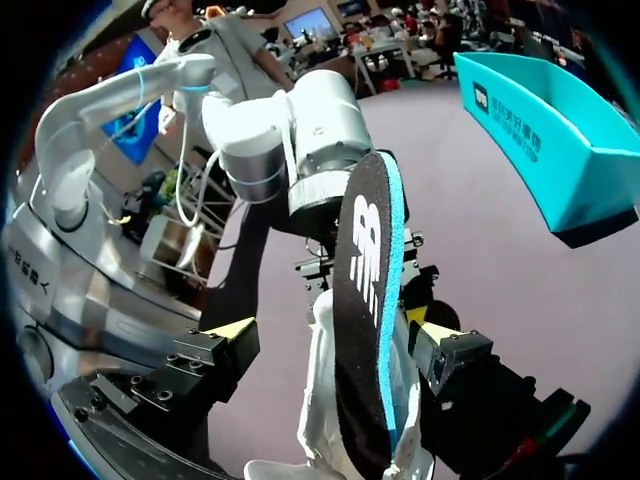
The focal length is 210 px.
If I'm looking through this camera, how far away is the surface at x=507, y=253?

187 mm.

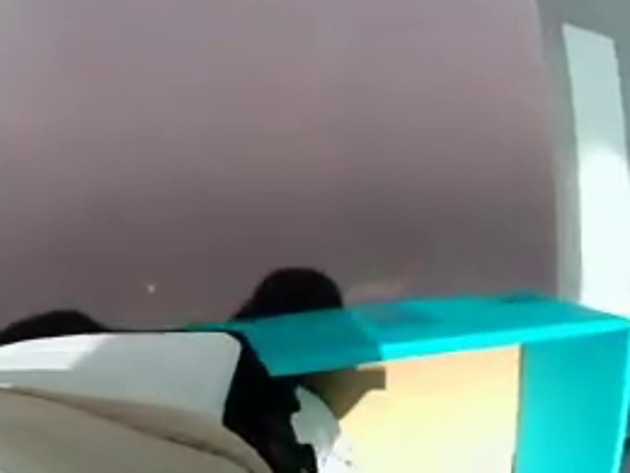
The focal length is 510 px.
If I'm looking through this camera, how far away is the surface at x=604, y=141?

1363 mm.

